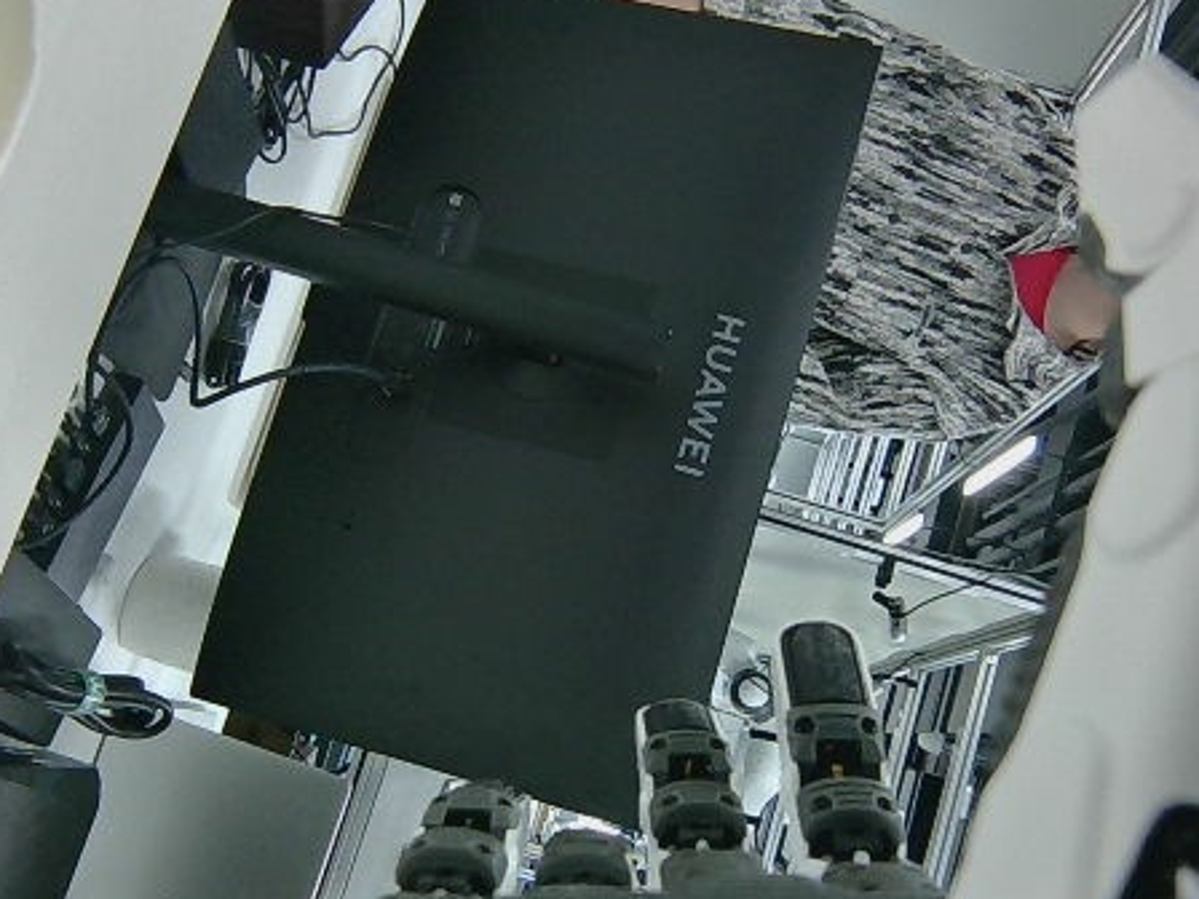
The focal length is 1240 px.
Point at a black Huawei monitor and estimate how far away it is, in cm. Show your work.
Location: (488, 557)
Edge pixels: (428, 763), (647, 8)
Apparent size = √((647 - 428)² + (763 - 8)²) = 786 px
True size ≈ 52.2 cm
Distance from the camera = focal length · true size / apparent size = 1240 · 52.2 / 786 = 82.4 cm
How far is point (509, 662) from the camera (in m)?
0.739
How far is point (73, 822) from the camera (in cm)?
78.9
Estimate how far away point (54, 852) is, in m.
0.777
